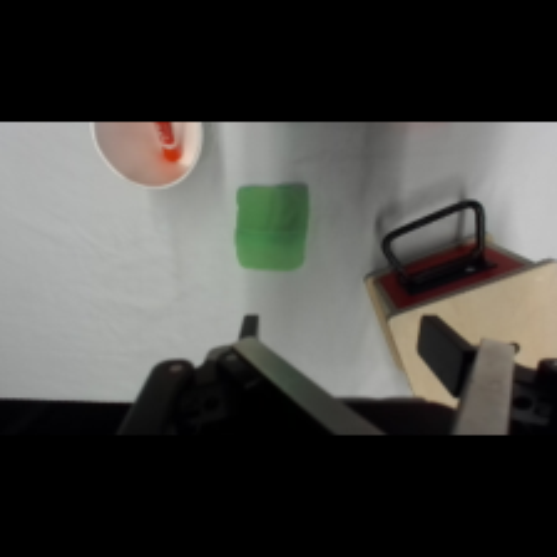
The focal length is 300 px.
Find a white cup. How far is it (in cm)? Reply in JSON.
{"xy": [133, 152], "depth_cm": 28.0}
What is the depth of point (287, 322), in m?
0.410
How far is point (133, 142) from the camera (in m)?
0.283
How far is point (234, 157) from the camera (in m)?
0.338
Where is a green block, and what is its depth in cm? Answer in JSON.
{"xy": [272, 227], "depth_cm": 32.2}
